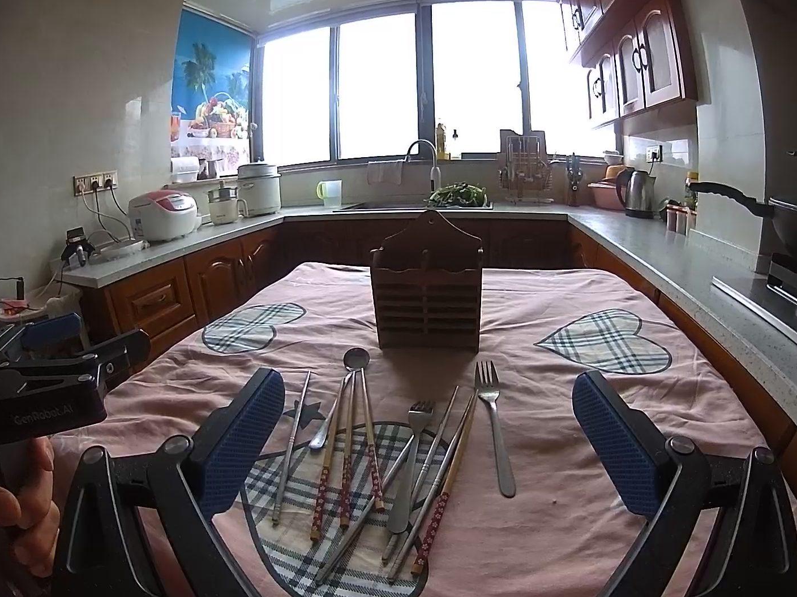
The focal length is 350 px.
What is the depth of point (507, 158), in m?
1.81
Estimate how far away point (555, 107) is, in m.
2.02
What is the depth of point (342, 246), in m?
1.71
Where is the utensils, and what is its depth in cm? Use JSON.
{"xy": [399, 460], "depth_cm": 27.3}
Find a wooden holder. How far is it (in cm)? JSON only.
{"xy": [426, 299], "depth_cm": 45.7}
